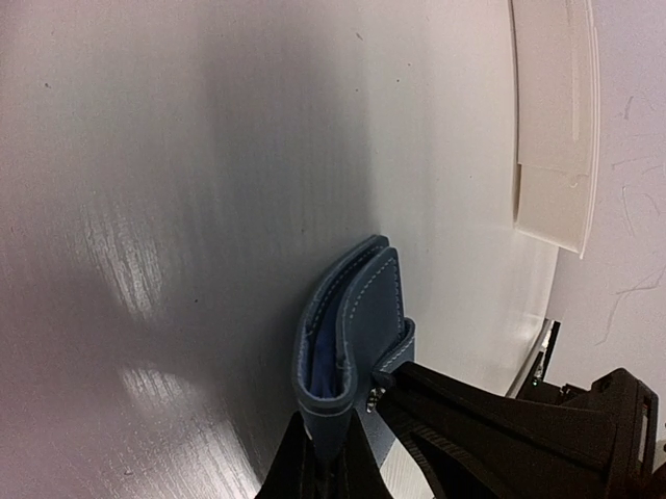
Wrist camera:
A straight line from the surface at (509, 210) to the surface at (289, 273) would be twenty-two centimetres long.
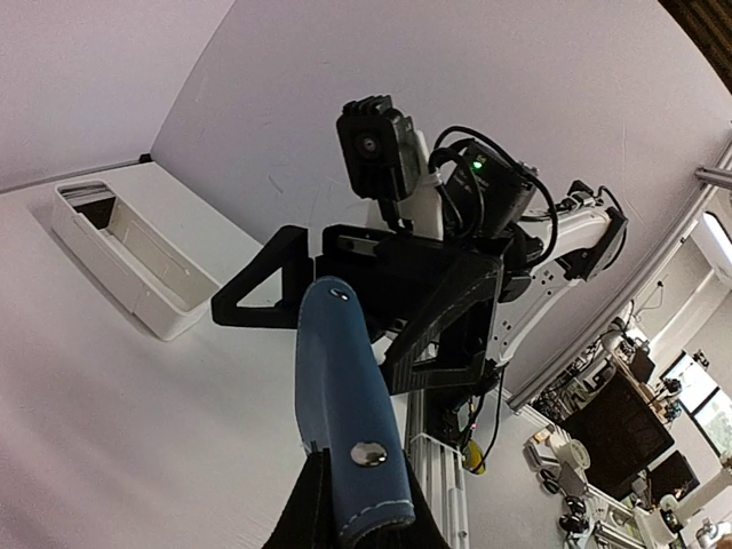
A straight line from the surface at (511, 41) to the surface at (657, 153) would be thirty-nine centimetres long.
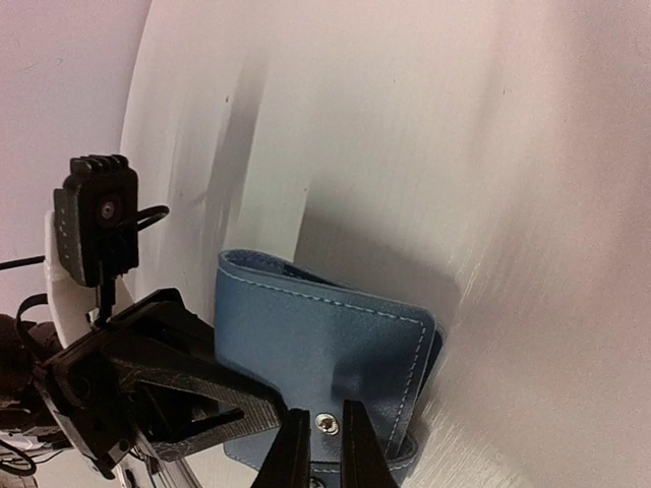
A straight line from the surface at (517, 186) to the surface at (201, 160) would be nineteen centimetres long.
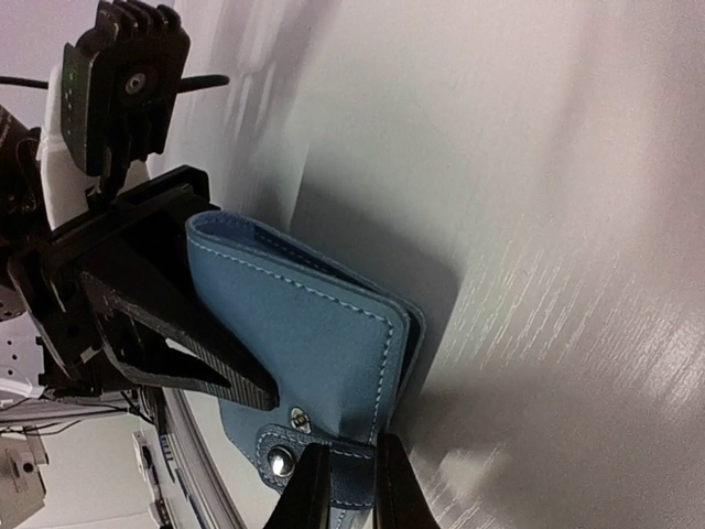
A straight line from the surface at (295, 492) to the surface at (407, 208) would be seven centimetres long.
